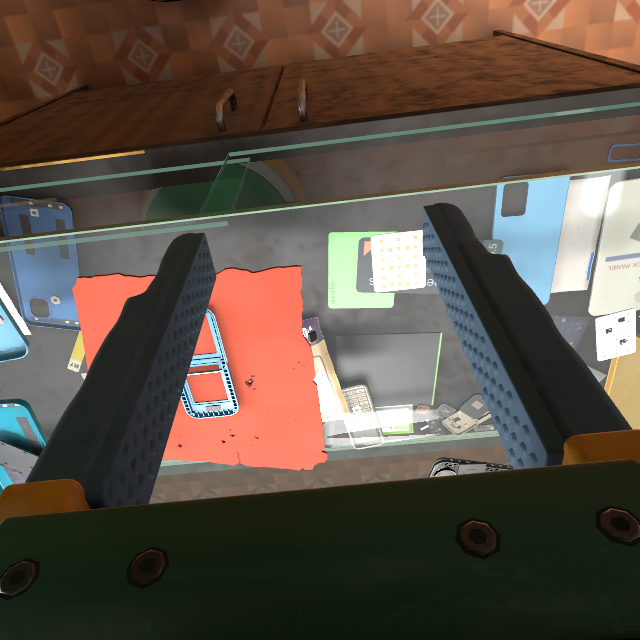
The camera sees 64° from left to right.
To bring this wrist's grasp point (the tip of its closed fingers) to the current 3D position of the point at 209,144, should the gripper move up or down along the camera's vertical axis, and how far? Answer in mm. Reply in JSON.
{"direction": "up", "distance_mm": 144}

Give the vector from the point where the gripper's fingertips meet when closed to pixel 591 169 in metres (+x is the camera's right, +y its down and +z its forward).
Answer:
(0.183, -0.076, 0.175)

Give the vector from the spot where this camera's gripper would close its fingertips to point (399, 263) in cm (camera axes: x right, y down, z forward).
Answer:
(6.0, -1.6, 20.7)

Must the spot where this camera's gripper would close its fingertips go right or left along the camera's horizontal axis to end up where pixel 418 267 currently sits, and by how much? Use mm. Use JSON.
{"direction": "right", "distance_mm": 74}

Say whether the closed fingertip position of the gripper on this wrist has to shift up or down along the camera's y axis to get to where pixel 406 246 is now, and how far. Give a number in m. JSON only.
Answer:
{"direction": "up", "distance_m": 0.027}

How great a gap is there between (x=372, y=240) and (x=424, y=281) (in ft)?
0.174

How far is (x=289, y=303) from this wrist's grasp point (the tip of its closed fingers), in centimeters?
22.5

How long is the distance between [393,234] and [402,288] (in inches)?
1.78

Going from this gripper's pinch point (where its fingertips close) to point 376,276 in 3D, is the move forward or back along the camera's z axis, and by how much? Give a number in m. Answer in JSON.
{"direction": "forward", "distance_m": 0.213}

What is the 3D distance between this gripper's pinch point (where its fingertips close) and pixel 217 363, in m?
0.272

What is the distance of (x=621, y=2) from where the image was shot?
1.097 m

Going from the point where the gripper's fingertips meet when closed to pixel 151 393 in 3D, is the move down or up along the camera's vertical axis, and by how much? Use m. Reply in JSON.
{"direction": "down", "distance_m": 0.040}

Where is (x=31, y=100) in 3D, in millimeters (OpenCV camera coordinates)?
(-674, -513, 1192)

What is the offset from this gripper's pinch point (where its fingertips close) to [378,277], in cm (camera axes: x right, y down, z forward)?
(4.5, -0.6, 21.3)

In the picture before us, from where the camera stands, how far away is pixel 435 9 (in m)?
1.100

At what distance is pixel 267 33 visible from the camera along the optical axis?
112.2cm

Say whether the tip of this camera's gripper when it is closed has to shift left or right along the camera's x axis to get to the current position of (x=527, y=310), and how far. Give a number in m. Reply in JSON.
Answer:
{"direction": "right", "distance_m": 0.044}

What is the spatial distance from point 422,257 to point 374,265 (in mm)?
35

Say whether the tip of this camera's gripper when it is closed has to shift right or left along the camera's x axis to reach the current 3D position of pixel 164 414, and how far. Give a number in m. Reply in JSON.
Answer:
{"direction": "left", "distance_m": 0.032}

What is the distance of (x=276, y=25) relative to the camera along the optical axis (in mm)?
1114
